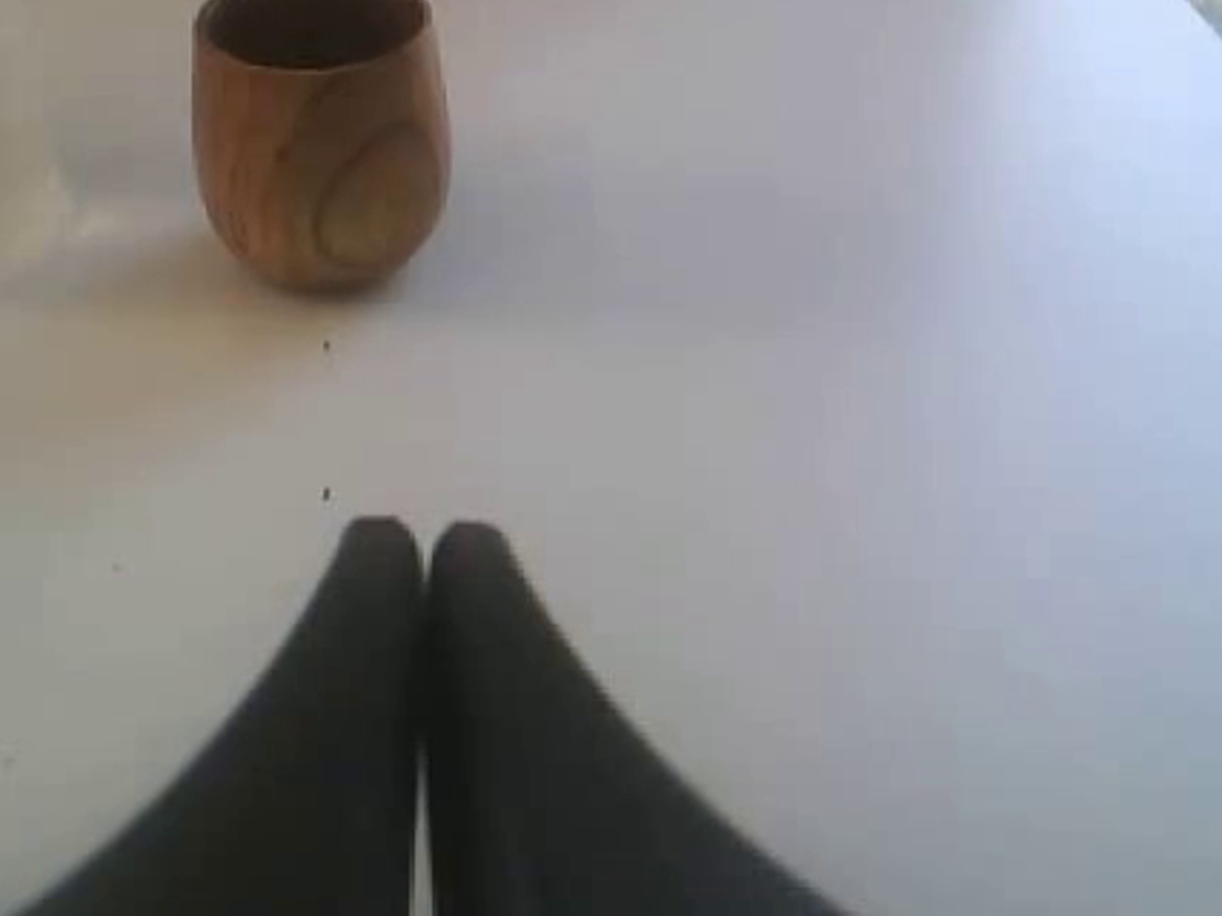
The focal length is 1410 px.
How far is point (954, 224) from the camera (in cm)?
48.7
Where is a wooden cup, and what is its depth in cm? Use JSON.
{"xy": [319, 127], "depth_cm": 41.2}
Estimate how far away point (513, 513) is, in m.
0.380
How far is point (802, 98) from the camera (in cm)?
55.9
